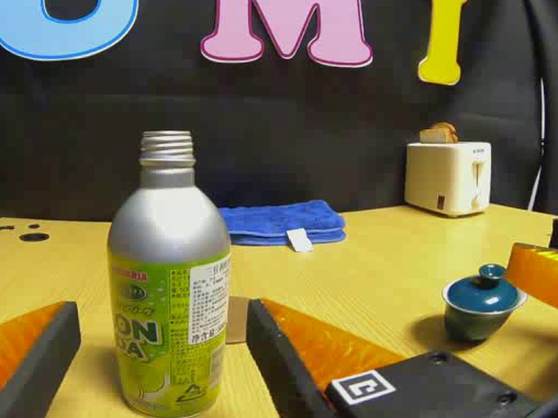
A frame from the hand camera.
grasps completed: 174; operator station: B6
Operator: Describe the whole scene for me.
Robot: A silver bottle with a green and yellow label stands on a light wood table, close to the orange and black gripper fingers. Behind it are a folded blue towel and a white toaster holding bread, and a small teal lidded bowl sits on the right. A dark backdrop with colourful cut-out letters hangs at the back.
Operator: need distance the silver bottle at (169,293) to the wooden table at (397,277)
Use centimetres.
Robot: 32.7 centimeters
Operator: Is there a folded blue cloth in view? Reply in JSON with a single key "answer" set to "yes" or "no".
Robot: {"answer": "yes"}
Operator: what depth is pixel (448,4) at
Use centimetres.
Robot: 59.4 centimeters
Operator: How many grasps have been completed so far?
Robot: 174 grasps
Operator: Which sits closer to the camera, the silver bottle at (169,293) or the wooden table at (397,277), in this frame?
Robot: the silver bottle
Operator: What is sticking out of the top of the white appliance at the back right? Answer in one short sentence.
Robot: A slice of bread is sticking out of the top of the toaster.
